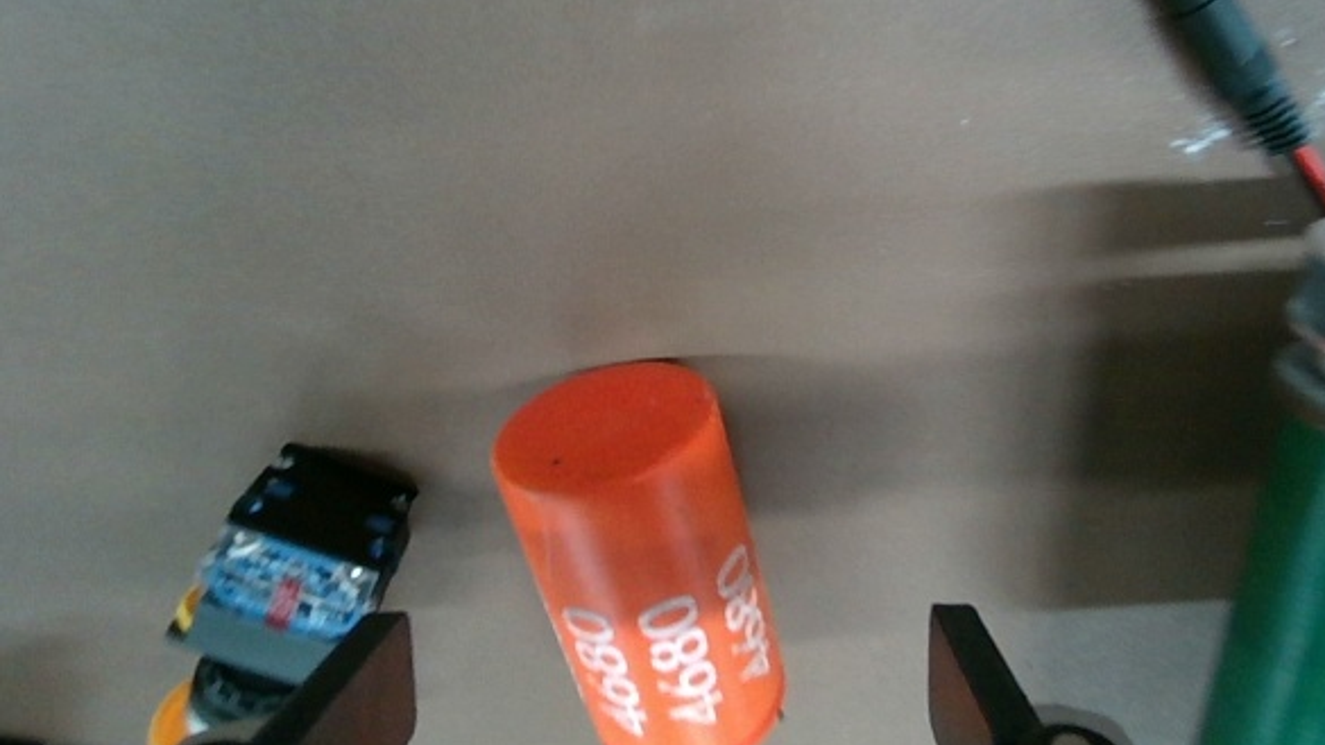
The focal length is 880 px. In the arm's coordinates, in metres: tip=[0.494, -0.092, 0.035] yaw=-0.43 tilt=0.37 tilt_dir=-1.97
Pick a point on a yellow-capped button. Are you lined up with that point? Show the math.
Yellow-capped button: pixel (284, 583)
Where the gripper would land: (678, 600)
Error right in the image ≈ -0.084 m
Error up in the image ≈ -0.007 m
Image right, in the arm's axes = (cos(yaw), sin(yaw)) = (cos(-0.43), sin(-0.43)) = (0.909, -0.417)
Image up, in the arm's axes = (-sin(yaw), cos(yaw)) = (0.417, 0.909)
Move = error right * image right + error up * image up = -0.084 * (0.909, -0.417) + (-0.007) * (0.417, 0.909) = (-0.079, 0.029) m
New position = tip + move = (0.494, -0.092) + (-0.079, 0.029) = (0.415, -0.063) m
Length of the move = sqrt((-0.079)^2 + 0.029^2) = 0.084 m
Lined up (within 0.02 m)? 0.084 >= 0.02, so no
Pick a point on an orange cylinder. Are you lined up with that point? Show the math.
Orange cylinder: pixel (642, 569)
Where the gripper would land: (678, 600)
Error right in the image ≈ -0.007 m
Error up in the image ≈ 0.008 m
Image right, in the arm's axes = (cos(yaw), sin(yaw)) = (cos(-0.43), sin(-0.43)) = (0.909, -0.417)
Image up, in the arm's axes = (-sin(yaw), cos(yaw)) = (0.417, 0.909)
Move = error right * image right + error up * image up = -0.007 * (0.909, -0.417) + 0.008 * (0.417, 0.909) = (-0.003, 0.010) m
New position = tip + move = (0.494, -0.092) + (-0.003, 0.010) = (0.491, -0.082) m
Length of the move = sqrt((-0.003)^2 + 0.010^2) = 0.010 m
Lined up (within 0.02 m)? 0.010 < 0.02, so yes
